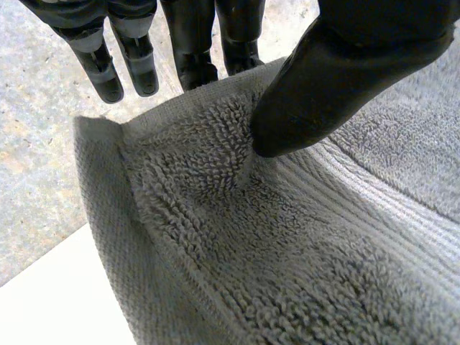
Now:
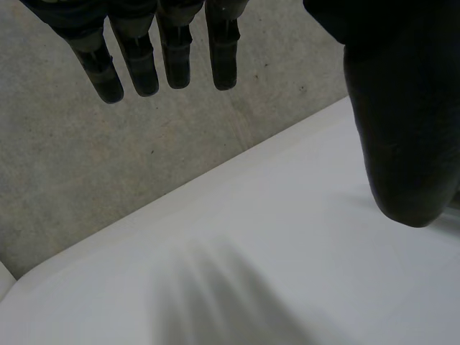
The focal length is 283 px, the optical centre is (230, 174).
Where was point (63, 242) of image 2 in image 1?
out of view
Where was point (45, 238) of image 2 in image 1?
out of view
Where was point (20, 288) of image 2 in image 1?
out of view
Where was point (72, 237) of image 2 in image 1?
out of view
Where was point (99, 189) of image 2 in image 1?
[27, 208]
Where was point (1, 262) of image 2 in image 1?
out of view
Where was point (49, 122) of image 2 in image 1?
out of view
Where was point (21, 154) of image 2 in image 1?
out of view
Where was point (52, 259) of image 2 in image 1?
out of view
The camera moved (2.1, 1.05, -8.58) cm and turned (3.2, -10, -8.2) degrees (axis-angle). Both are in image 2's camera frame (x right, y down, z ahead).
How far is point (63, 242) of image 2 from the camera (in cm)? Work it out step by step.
Match in image 1: out of view, so can't triangulate
Depth ≈ 59.2 cm
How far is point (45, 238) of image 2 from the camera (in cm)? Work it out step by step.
Match in image 1: out of view, so can't triangulate
Depth ≈ 58.1 cm
